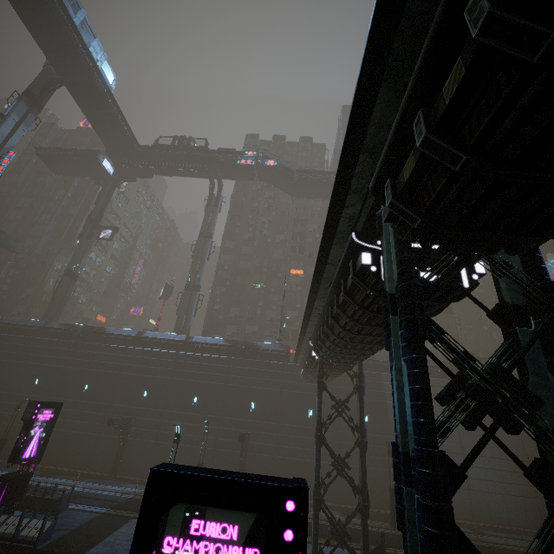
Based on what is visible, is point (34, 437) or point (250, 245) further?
point (250, 245)

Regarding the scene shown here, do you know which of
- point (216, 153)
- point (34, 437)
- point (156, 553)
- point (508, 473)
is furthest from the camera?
point (216, 153)

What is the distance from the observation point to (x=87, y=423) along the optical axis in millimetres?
28462

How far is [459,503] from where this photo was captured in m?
25.4

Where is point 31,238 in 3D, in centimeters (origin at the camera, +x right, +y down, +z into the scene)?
(-4475, -696, 5051)

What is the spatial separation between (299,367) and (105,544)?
66.0ft

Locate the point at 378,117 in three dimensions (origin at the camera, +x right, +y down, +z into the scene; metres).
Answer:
(1.90, -2.99, 5.19)

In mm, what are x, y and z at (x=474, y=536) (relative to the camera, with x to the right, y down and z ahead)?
(15094, 19794, 21246)

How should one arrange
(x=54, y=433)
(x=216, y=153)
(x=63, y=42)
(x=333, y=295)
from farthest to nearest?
(x=216, y=153)
(x=63, y=42)
(x=54, y=433)
(x=333, y=295)

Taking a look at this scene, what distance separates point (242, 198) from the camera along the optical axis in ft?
176

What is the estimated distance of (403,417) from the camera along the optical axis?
5.08m

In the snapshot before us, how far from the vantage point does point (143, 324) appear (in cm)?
7840

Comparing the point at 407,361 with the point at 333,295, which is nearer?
the point at 407,361

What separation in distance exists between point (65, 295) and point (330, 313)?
1678 inches

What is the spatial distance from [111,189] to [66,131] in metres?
35.3

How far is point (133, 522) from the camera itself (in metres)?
17.1

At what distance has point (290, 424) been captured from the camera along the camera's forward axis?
28.5 metres

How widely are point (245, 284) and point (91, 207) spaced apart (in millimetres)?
36594

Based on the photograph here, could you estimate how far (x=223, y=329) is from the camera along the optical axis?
43.3 metres

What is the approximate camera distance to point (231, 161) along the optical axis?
142 ft

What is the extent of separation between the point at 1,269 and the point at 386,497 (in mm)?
67642

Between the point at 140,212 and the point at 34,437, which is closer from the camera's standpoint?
the point at 34,437

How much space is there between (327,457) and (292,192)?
35.4m
